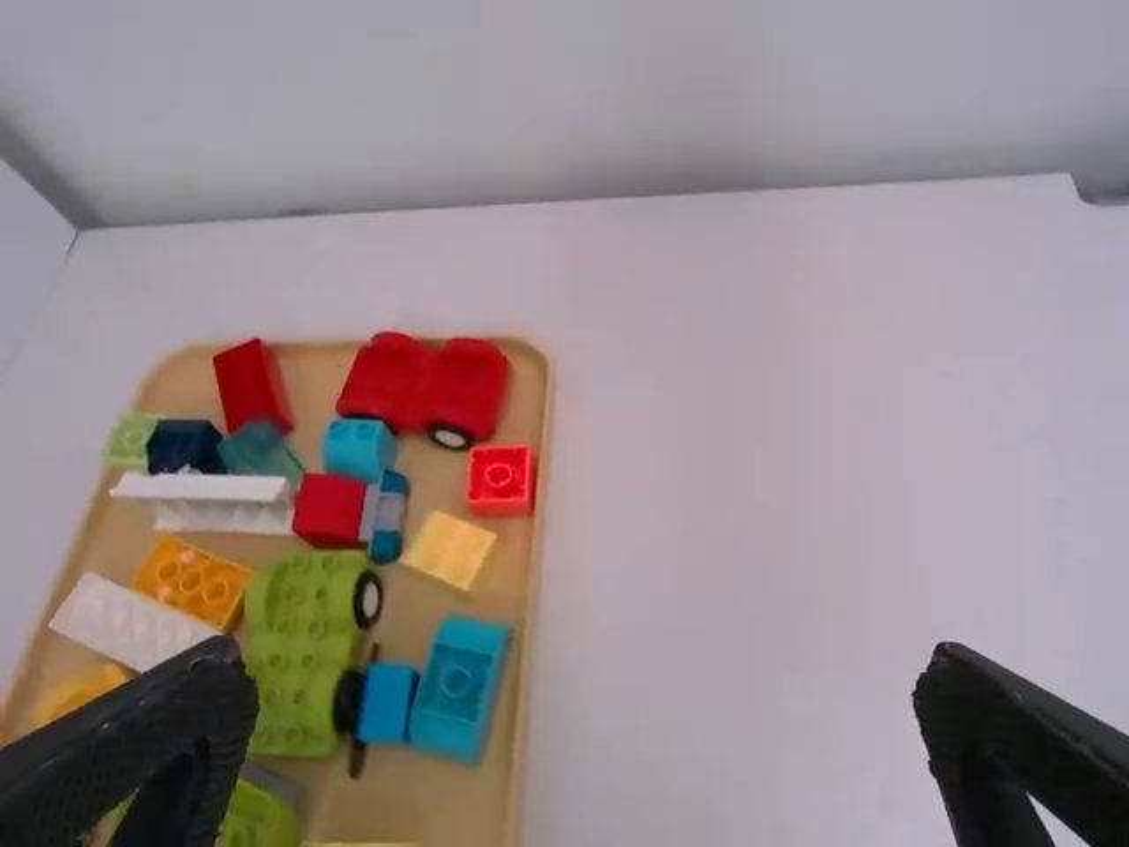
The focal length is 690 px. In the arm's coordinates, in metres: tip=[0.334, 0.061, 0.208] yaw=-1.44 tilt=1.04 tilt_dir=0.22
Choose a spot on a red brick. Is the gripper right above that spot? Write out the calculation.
Red brick: at (503, 479)
Where the gripper would land: (665, 810)
Gap right in the picture ≈ -0.073 m
Gap up in the picture ≈ 0.155 m
Picture right, in the arm's axes = (cos(yaw), sin(yaw)) = (cos(-1.44), sin(-1.44)) = (0.130, -0.991)
Picture up, in the arm's axes = (-sin(yaw), cos(yaw)) = (0.991, 0.130)
Move = gap right × picture right + gap up × picture up = -0.073 × (0.130, -0.991) + 0.155 × (0.991, 0.130) = (0.144, 0.092) m
Target = tip + move = (0.334, 0.061) + (0.144, 0.092) = (0.478, 0.153) m
Distance to move = √(0.144² + 0.092²) = 0.171 m
Lined up (within 0.02 m)? 0.171 ≥ 0.02, so no
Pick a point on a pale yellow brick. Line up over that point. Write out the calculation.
Pale yellow brick: at (450, 553)
Where the gripper would land: (665, 810)
Gap right in the picture ≈ -0.097 m
Gap up in the picture ≈ 0.114 m
Picture right, in the arm's axes = (cos(yaw), sin(yaw)) = (cos(-1.44), sin(-1.44)) = (0.130, -0.991)
Picture up, in the arm's axes = (-sin(yaw), cos(yaw)) = (0.991, 0.130)
Move = gap right × picture right + gap up × picture up = -0.097 × (0.130, -0.991) + 0.114 × (0.991, 0.130) = (0.100, 0.111) m
Target = tip + move = (0.334, 0.061) + (0.100, 0.111) = (0.434, 0.172) m
Distance to move = √(0.100² + 0.111²) = 0.149 m
Already lined up (within 0.02 m)? 0.149 ≥ 0.02, so no
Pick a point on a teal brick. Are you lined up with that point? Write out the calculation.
Teal brick: at (461, 685)
Where the gripper would land: (665, 810)
Gap right in the picture ≈ -0.086 m
Gap up in the picture ≈ 0.050 m
Picture right, in the arm's axes = (cos(yaw), sin(yaw)) = (cos(-1.44), sin(-1.44)) = (0.130, -0.991)
Picture up, in the arm's axes = (-sin(yaw), cos(yaw)) = (0.991, 0.130)
Move = gap right × picture right + gap up × picture up = -0.086 × (0.130, -0.991) + 0.050 × (0.991, 0.130) = (0.038, 0.092) m
Target = tip + move = (0.334, 0.061) + (0.038, 0.092) = (0.372, 0.153) m
Distance to move = √(0.038² + 0.092²) = 0.100 m
Lined up (within 0.02 m)? 0.100 ≥ 0.02, so no
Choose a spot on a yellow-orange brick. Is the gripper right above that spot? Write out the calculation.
Yellow-orange brick: at (191, 579)
Where the gripper would land: (665, 810)
Gap right in the picture ≈ -0.238 m
Gap up in the picture ≈ 0.107 m
Picture right, in the arm's axes = (cos(yaw), sin(yaw)) = (cos(-1.44), sin(-1.44)) = (0.130, -0.991)
Picture up, in the arm's axes = (-sin(yaw), cos(yaw)) = (0.991, 0.130)
Move = gap right × picture right + gap up × picture up = -0.238 × (0.130, -0.991) + 0.107 × (0.991, 0.130) = (0.075, 0.250) m
Target = tip + move = (0.334, 0.061) + (0.075, 0.250) = (0.409, 0.311) m
Distance to move = √(0.075² + 0.250²) = 0.261 m
Lined up (within 0.02 m)? 0.261 ≥ 0.02, so no
